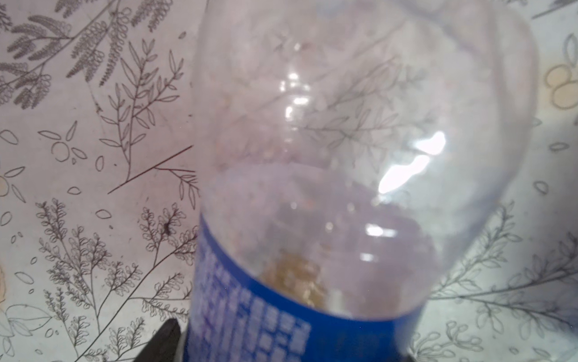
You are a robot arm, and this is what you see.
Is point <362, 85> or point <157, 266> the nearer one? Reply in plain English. Of point <157, 266> and point <362, 85>, the one nearer the lens is point <362, 85>.
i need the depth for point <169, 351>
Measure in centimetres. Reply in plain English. The distance between the lens and point <169, 351> is 8.0 centimetres.
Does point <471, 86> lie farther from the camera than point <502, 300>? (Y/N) N
